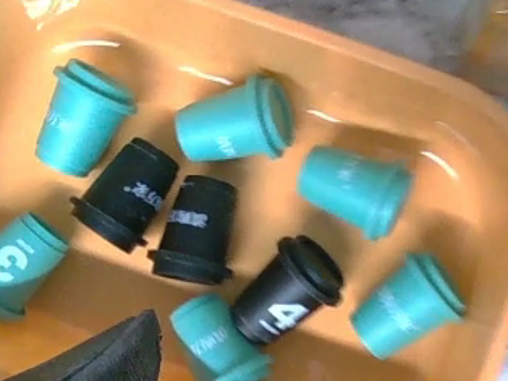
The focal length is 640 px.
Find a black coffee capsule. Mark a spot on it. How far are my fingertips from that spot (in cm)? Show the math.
Where the fingertips would meet: at (326, 333), depth ≈ 14.9 cm
Black coffee capsule: at (303, 281), depth ≈ 25.5 cm
Ahead = object depth - fingertip depth = 25.5 - 14.9 = 10.6 cm
Right of the fingertips ≈ -1.3 cm
Down from the fingertips ≈ -0.8 cm
Distance = √(ahead² + right² + down²) = √(10.6² + (-1.3)² + (-0.8)²) = 10.7 cm
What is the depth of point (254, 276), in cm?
28.7
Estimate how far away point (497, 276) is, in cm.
24.6
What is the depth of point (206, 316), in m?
0.264
